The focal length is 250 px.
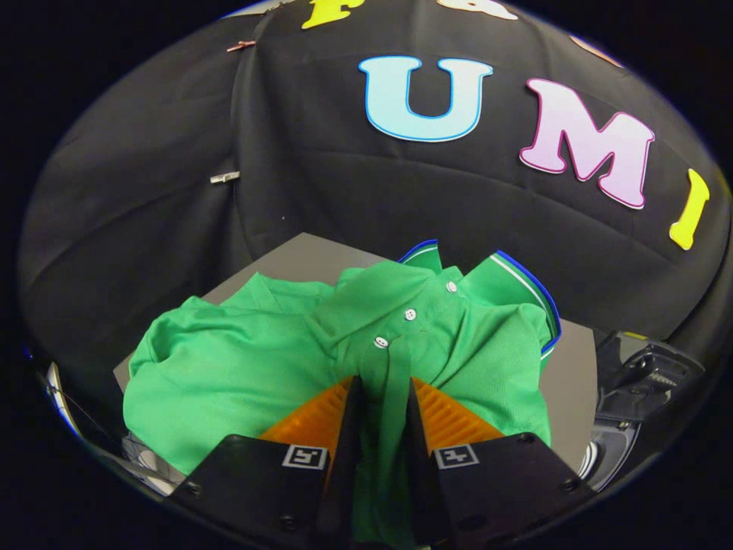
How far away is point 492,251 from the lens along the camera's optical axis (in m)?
0.651

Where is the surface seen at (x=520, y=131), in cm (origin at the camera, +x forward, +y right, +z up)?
(40.8, 35.0, 39.4)

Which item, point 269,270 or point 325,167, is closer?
point 269,270

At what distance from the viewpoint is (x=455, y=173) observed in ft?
1.849

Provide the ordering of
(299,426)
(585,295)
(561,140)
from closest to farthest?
(299,426) → (561,140) → (585,295)

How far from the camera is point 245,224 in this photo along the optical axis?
90.7cm

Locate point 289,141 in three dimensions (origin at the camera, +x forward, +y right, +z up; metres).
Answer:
(0.693, -0.264, 0.508)

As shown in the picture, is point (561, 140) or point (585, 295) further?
point (585, 295)

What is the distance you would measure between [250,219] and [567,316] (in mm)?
1241

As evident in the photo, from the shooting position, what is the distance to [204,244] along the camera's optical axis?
2.683ft

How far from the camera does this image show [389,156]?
1.995 feet

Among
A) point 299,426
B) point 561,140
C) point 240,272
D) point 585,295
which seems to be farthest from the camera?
point 585,295

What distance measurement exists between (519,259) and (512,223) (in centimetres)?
12.9

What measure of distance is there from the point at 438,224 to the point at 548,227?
0.315 m

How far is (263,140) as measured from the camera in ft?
2.344

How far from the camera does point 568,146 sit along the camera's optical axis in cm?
36.2

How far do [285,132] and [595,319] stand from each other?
1.278 meters

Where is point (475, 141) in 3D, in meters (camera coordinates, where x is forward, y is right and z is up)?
(0.482, 0.254, 0.375)

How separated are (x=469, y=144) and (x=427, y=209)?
0.244m

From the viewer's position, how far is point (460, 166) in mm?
543

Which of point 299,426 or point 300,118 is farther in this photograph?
point 300,118

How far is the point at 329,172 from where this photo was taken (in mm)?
720

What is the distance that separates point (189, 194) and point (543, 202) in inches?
42.83
